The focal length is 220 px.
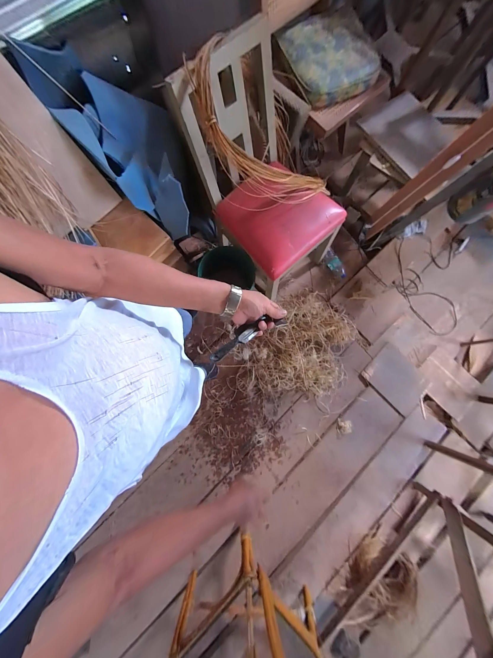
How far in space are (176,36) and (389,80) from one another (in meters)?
1.015

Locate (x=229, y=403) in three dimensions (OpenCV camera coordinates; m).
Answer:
(-0.100, 0.443, 1.317)

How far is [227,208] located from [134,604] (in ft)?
6.829

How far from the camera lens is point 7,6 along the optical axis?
68.9 cm

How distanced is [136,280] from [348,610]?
1.724m

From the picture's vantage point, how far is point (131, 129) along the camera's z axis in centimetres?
111.8

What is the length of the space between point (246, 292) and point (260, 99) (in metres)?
0.912

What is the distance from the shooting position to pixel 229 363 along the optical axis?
1.337m

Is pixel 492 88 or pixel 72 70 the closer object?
pixel 72 70

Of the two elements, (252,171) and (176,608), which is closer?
(252,171)

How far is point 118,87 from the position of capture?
98.3cm

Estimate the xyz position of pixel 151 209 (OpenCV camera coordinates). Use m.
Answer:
(-0.445, -0.560, 1.036)

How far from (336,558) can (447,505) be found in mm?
630

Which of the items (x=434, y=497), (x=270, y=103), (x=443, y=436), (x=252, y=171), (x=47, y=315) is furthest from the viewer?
(x=443, y=436)

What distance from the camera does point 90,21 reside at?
836 mm

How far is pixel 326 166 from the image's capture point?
4.815 ft

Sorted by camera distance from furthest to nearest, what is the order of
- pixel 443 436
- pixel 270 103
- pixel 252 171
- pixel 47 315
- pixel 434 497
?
pixel 443 436 → pixel 434 497 → pixel 270 103 → pixel 252 171 → pixel 47 315

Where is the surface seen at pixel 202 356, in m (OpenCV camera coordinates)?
(-0.265, 0.168, 1.337)

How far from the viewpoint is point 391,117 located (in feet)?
3.883

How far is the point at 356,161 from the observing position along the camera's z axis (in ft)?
4.503

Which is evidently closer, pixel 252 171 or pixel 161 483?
pixel 252 171

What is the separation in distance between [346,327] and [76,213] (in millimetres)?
1509

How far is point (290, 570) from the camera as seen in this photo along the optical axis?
3.896 ft
